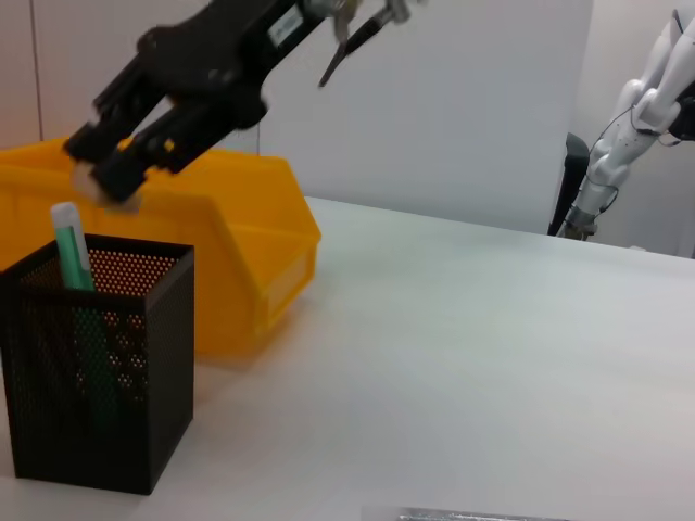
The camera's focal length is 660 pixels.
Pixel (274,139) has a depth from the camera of 92 centimetres.
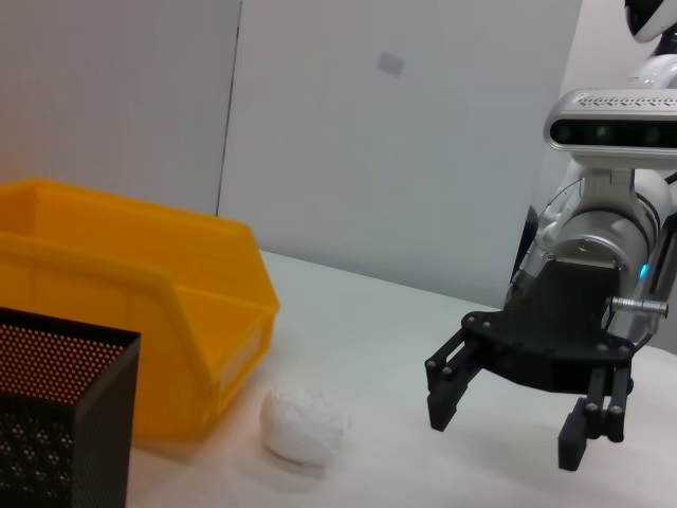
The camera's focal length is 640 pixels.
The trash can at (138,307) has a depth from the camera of 39 centimetres.
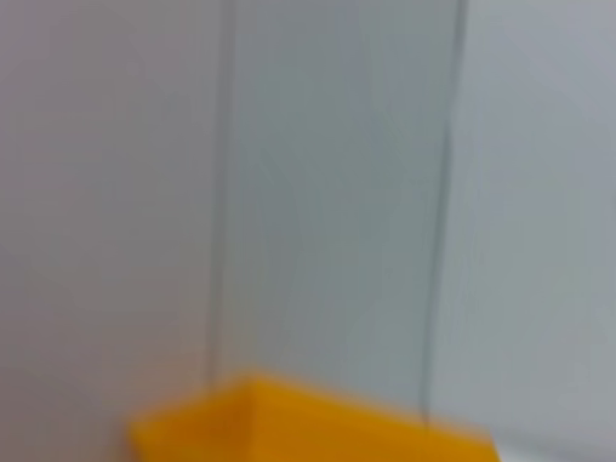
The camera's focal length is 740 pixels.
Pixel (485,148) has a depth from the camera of 84 centimetres.
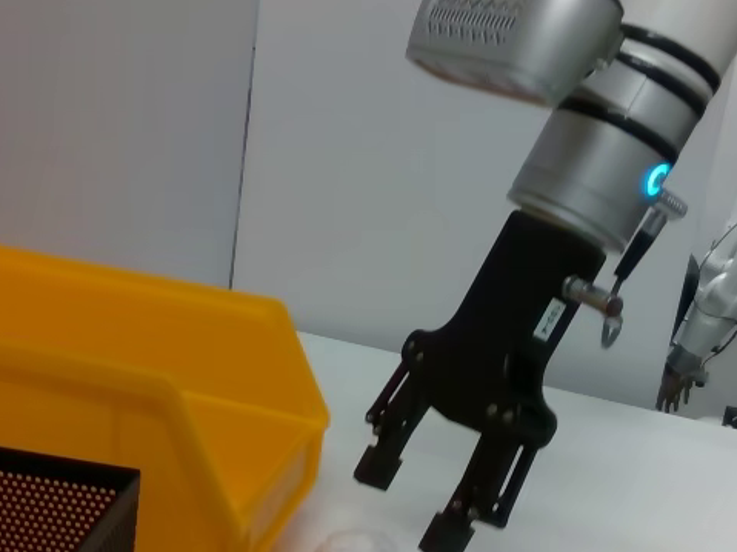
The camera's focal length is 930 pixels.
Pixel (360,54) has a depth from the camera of 82 centimetres.
